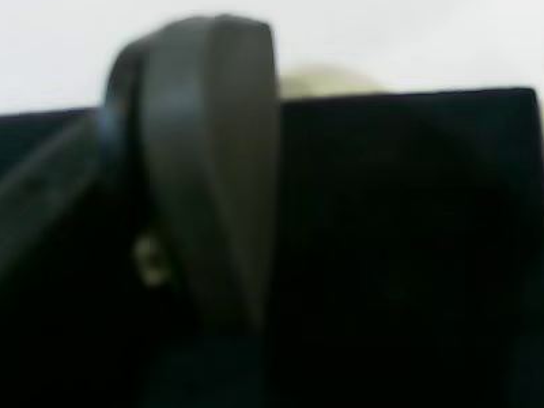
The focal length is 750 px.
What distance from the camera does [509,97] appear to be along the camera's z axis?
0.395 feet

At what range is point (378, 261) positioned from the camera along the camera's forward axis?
4.87 inches

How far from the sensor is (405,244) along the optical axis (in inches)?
4.84

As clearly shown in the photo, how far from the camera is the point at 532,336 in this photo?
0.396 feet

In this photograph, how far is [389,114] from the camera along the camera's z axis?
0.123 m

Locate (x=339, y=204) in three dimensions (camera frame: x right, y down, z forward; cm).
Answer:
(1.2, 0.0, 12.4)

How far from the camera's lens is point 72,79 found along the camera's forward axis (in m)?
0.126

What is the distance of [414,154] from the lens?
122 mm

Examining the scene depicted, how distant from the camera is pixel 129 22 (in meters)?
0.126

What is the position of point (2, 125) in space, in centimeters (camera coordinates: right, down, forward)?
(-4.3, -1.3, 13.1)

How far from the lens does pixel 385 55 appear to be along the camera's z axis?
4.82 inches

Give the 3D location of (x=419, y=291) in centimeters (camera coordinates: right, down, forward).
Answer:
(2.5, 1.4, 12.3)
